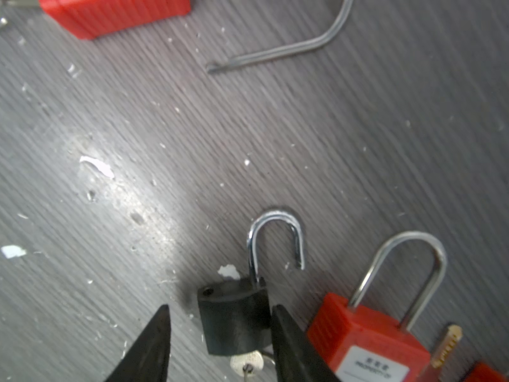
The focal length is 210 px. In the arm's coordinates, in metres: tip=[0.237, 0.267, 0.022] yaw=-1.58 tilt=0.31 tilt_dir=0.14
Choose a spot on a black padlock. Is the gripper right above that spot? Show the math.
Black padlock: at (233, 317)
Spot straight below the gripper: (220, 314)
Offset right in the image ~ 0.006 m
Offset up in the image ~ 0.000 m
Image right, in the arm's axes = (cos(yaw), sin(yaw)) = (cos(-1.58), sin(-1.58)) = (-0.009, -1.000)
Image up, in the arm's axes = (-sin(yaw), cos(yaw)) = (1.000, -0.009)
Move = offset right * image right + offset up * image up = 0.006 * (-0.009, -1.000) + 0.000 * (1.000, -0.009) = (0.000, -0.006) m
Target = tip + move = (0.237, 0.267) + (0.000, -0.006) = (0.237, 0.261) m
Length of the move = sqrt(0.000**2 + (-0.006)**2) = 0.006 m
Lined up (within 0.02 m)? 0.006 < 0.02, so yes
